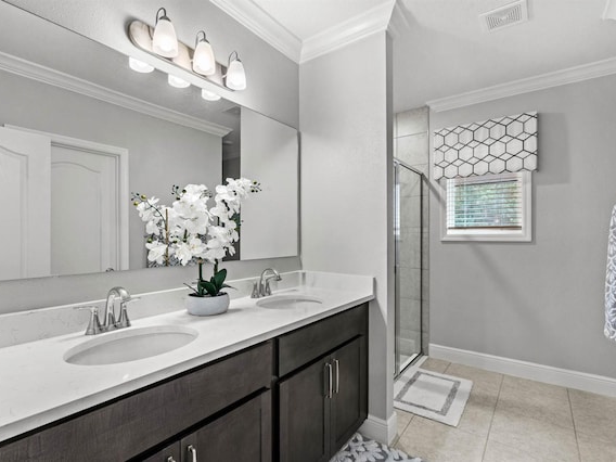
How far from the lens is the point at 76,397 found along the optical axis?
0.76m

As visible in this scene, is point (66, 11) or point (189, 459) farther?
point (66, 11)

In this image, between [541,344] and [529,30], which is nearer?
[529,30]

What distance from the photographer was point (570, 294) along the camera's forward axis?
9.14 feet

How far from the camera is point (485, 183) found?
3.14 m

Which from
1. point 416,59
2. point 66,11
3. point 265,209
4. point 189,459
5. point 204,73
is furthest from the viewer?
point 416,59

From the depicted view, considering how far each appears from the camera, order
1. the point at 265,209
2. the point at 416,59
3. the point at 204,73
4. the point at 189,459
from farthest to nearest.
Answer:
the point at 416,59 → the point at 265,209 → the point at 204,73 → the point at 189,459

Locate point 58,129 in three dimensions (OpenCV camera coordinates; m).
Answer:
(-0.93, -0.38, 1.24)

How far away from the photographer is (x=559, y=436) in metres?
2.12

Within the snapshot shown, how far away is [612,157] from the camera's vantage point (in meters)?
2.63

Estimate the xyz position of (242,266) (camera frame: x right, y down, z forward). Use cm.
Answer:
(-39, 21, 201)

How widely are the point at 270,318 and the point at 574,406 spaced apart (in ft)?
8.00

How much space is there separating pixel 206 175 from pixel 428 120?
2.50m

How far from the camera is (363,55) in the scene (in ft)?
6.93

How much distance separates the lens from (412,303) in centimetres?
325

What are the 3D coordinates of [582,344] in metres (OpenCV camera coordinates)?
(2.14, 0.88, 2.75)

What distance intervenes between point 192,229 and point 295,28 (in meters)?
1.49

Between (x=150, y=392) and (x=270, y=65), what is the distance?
1.97 m

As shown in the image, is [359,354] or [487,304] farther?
[487,304]

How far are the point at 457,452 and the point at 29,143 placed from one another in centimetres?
251

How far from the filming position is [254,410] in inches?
48.2

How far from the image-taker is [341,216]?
2.20m

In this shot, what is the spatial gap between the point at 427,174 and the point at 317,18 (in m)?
1.87
